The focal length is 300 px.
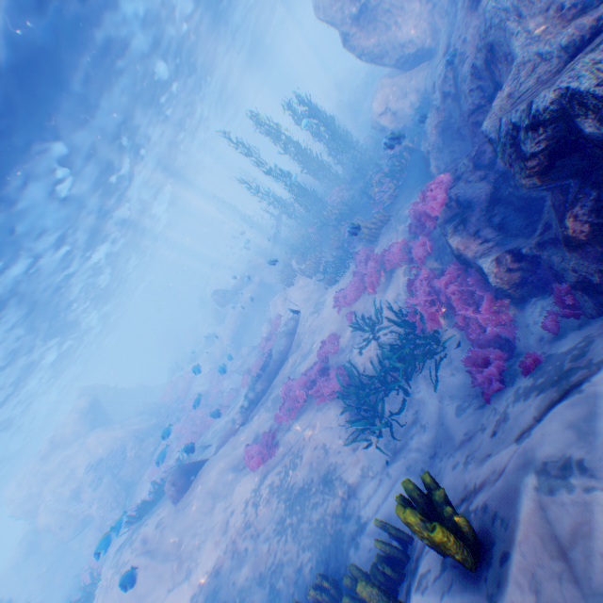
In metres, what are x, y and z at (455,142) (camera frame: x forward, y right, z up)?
(9.81, 5.01, 5.17)

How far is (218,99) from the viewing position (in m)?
30.5

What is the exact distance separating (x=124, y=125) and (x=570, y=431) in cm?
2030

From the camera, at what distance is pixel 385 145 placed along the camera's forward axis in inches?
375

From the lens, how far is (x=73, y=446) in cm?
2442

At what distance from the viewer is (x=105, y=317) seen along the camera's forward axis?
41000 millimetres

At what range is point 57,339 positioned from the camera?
2603 centimetres

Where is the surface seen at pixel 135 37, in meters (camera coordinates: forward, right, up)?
(12.34, -6.81, 10.82)

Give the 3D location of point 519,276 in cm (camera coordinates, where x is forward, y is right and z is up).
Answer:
(592, 428, 49)

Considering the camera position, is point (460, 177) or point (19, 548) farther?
point (19, 548)

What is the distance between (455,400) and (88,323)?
3804cm

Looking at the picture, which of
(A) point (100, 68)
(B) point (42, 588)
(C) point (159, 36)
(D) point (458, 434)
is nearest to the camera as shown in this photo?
(D) point (458, 434)

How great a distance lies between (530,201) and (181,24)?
18473mm

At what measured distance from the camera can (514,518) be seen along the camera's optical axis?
247 centimetres

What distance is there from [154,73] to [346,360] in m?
17.3

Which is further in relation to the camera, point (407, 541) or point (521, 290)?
point (521, 290)

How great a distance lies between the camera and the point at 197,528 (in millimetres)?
10492

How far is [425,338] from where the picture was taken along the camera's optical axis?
779 centimetres

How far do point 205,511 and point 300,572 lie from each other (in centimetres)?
505

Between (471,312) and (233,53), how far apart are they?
30820 millimetres

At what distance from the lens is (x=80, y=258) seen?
2048 cm

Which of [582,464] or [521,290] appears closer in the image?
[582,464]

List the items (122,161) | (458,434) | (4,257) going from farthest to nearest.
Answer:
(122,161) → (4,257) → (458,434)
